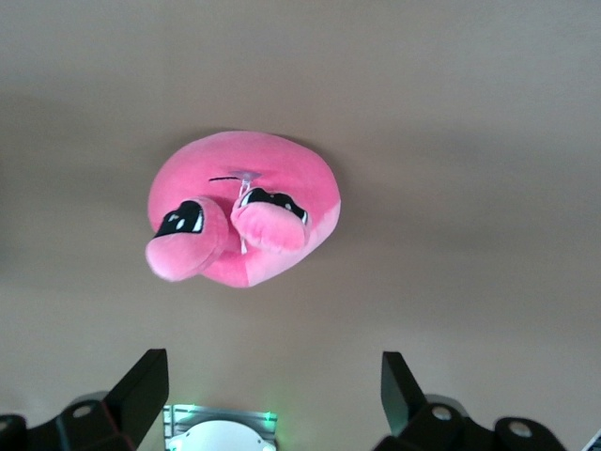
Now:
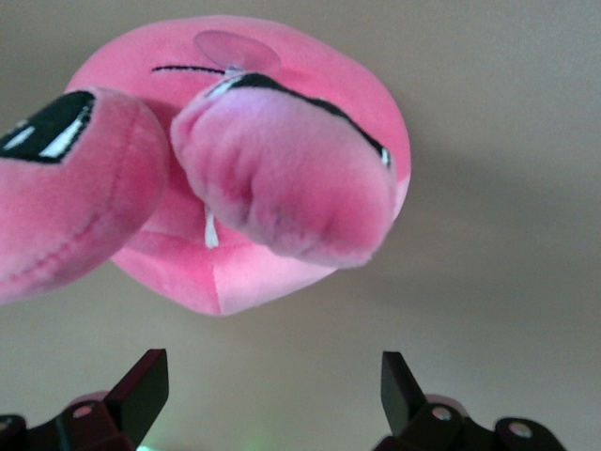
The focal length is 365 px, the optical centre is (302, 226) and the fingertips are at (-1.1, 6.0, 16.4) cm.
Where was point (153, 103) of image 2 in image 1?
[215, 198]
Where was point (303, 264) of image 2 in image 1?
[280, 256]
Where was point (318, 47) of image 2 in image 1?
[279, 151]
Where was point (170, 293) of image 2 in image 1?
[222, 278]
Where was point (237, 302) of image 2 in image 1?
[256, 278]
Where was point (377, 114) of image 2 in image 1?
[314, 178]
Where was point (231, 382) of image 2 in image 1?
[251, 342]
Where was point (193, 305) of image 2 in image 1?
[234, 283]
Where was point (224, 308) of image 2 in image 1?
[250, 282]
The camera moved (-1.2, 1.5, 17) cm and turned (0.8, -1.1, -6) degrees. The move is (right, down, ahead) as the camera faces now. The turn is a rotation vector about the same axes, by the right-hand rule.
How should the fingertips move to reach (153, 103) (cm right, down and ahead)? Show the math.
In image 1: (215, 198)
Lens distortion: small
Without the rotation = (215, 198) rotated by (-0.8, 1.1, 6) degrees = (226, 195)
Parallax in y = 195 − 103 = 92 px
Pixels from centre = 195 − 226 = -31 px
Depth = (focal length × move down − pixels from centre × move ahead) / parallax = (365 × 1.5 − (-31) × 17) / 92 = (547.5 − (-527)) / 92 = 1074.5 / 92 = 11.7 cm
Right of the camera = (x − centre x) × depth / focal length = (153 − 302) × 11.7 / 365 = -4.8 cm
Down from the camera = (y − centre y) × depth / focal length = (103 − 226) × 11.7 / 365 = -3.9 cm
From the fingertips = (right, down, depth) − fingertips = (-4.8, -3.9, 11.7) − (-1.1, 6.0, 16.4) = (-3.7, -9.9, -4.7) cm
Is that point where the fingertips would close? no
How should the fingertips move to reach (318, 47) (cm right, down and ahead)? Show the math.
In image 1: (279, 151)
Lens distortion: small
Without the rotation = (279, 151) rotated by (-0.8, 1.1, 6) degrees = (294, 155)
Parallax in y = 155 − 47 = 108 px
Pixels from centre = 155 − 226 = -71 px
Depth = (focal length × move down − pixels from centre × move ahead) / parallax = (365 × 1.5 − (-71) × 17) / 108 = (547.5 − (-1207)) / 108 = 1754.5 / 108 = 16.2 cm
Right of the camera = (x − centre x) × depth / focal length = (318 − 302) × 16.2 / 365 = 0.7 cm
Down from the camera = (y − centre y) × depth / focal length = (47 − 226) × 16.2 / 365 = -7.9 cm
From the fingertips = (right, down, depth) − fingertips = (0.7, -7.9, 16.2) − (-1.1, 6.0, 16.4) = (1.8, -13.9, -0.2) cm
Is that point where the fingertips would close? no
